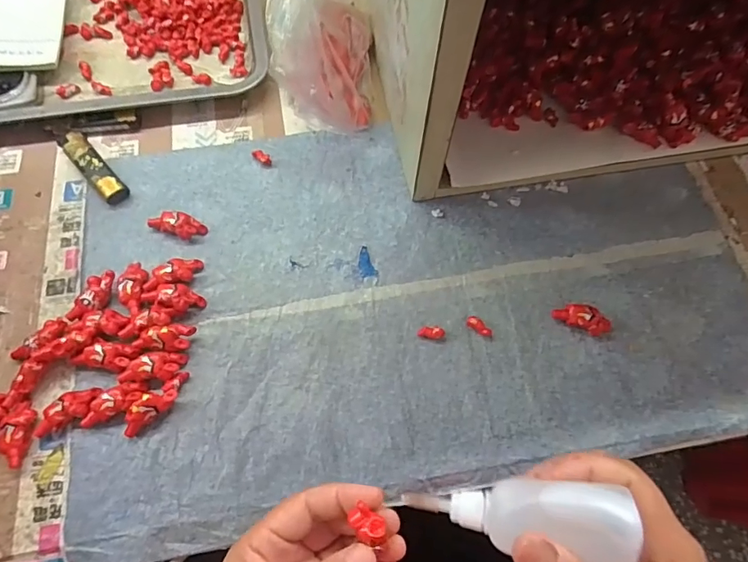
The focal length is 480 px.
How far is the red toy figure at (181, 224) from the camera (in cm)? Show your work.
Endpoints: (150, 218), (205, 235)
Physical span ~ 4.4 cm
Apparent span = sqrt((205 - 150)**2 + (235 - 218)**2) = 58 px
Depth = focal length * physical span / apparent span = 480 * 4.4 / 58 = 36.4 cm
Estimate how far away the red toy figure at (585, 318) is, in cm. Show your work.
Endpoints: (553, 309), (610, 332)
Physical span ~ 4.5 cm
Apparent span = sqrt((610 - 553)**2 + (332 - 309)**2) = 61 px
Depth = focal length * physical span / apparent span = 480 * 4.5 / 61 = 35.4 cm
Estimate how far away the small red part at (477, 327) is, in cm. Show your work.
Endpoints: (467, 317), (492, 336)
Physical span ~ 2.3 cm
Apparent span = sqrt((492 - 467)**2 + (336 - 317)**2) = 31 px
Depth = focal length * physical span / apparent span = 480 * 2.3 / 31 = 35.6 cm
